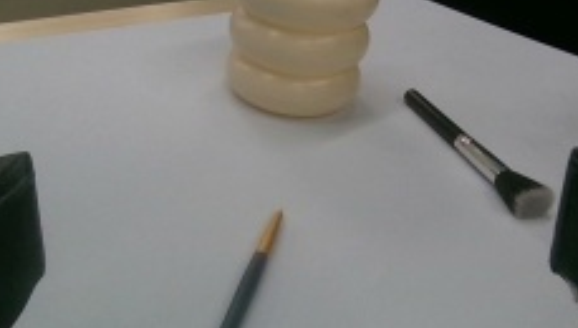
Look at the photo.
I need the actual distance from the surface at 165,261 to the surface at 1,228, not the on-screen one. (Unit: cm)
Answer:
About 18.8 cm apart.
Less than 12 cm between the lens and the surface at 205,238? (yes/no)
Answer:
No
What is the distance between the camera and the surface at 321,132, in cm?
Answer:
38.3 cm, roughly.
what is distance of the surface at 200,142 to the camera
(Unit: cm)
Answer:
About 35.0 cm from the camera.
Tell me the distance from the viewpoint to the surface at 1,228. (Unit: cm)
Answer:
7.5 cm from the camera.
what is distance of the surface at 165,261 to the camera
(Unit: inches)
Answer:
10.2 in.
